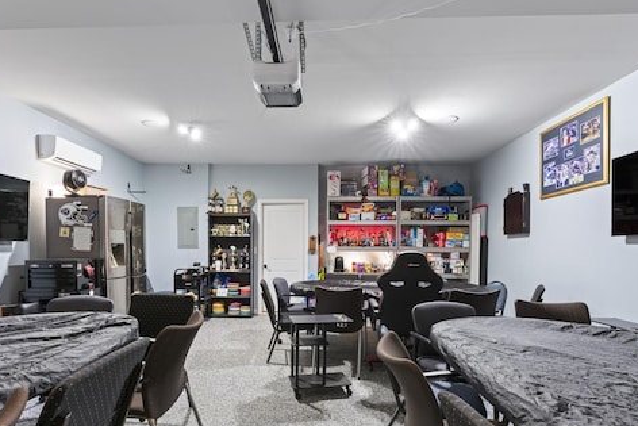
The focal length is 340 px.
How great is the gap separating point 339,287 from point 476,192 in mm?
3626

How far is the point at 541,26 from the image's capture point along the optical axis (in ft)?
7.77

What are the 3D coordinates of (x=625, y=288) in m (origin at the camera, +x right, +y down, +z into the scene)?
(2.57, 0.65, 2.90)

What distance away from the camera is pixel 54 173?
4.06 m

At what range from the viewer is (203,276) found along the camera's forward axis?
5786 millimetres

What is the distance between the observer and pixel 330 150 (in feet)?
17.9

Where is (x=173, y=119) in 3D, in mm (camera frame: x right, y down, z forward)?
(-1723, -1085, 3989)

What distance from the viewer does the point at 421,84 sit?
3166mm

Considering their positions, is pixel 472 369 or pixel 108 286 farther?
pixel 108 286

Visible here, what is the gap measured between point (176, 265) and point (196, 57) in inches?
172

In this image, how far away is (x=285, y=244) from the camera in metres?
6.30

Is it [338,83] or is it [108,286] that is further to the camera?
[108,286]

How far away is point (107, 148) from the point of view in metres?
5.03

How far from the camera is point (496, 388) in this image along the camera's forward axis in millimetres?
1206

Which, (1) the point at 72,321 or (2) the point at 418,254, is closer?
(1) the point at 72,321

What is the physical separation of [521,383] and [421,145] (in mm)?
4329

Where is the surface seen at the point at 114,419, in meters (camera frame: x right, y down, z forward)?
(-0.81, 0.82, 1.26)

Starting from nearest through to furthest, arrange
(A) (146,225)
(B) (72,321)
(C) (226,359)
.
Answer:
1. (B) (72,321)
2. (C) (226,359)
3. (A) (146,225)

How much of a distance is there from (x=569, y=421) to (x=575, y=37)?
2.60 metres

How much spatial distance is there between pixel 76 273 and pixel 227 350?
188 cm

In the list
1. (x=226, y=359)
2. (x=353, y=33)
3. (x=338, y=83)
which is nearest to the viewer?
(x=353, y=33)

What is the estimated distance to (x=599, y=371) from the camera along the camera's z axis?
4.35ft

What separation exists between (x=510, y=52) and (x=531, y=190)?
232cm
